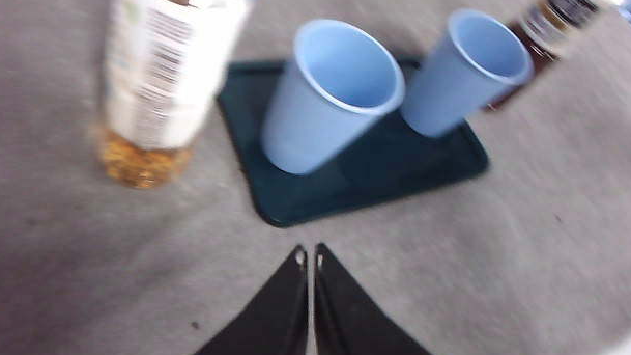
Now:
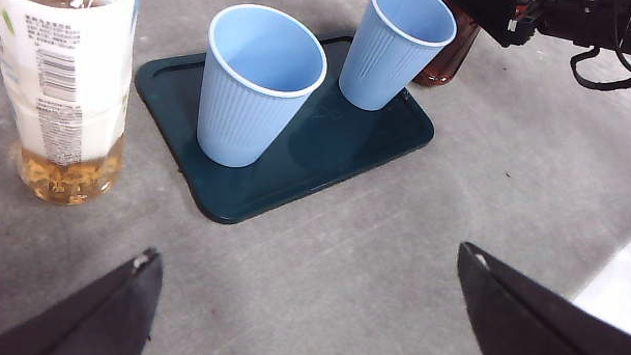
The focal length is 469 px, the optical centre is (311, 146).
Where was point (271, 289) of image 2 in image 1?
hidden
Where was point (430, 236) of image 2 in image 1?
[475, 269]
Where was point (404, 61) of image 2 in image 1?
[471, 92]
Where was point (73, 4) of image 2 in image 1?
[192, 3]
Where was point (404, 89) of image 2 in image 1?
[463, 120]
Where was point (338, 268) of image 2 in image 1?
[381, 287]
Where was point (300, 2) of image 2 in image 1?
[372, 23]
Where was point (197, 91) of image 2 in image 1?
[265, 96]
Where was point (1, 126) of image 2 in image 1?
[84, 105]
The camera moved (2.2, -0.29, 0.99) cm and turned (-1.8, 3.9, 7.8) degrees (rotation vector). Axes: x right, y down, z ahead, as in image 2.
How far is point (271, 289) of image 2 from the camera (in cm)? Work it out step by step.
Same point in image 1: hidden, so can't triangulate
Estimated depth ≈ 33.8 cm
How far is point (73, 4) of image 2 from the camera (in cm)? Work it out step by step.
Same point in image 1: (192, 3)
Lens distortion: small
Corrected for the turn = (192, 3) rotated by (1.8, -3.9, -7.8) degrees = (136, 4)
Parallax in x = 136 − 73 = 63 px
Pixels from centre = 136 − 311 = -175 px
Depth = (focal length × move right − pixels from centre × move ahead) / parallax = (469 × 2.2 − (-175) × 0.99) / 63 = (1031.8 − (-173.25)) / 63 = 1205.05 / 63 = 19.1 cm
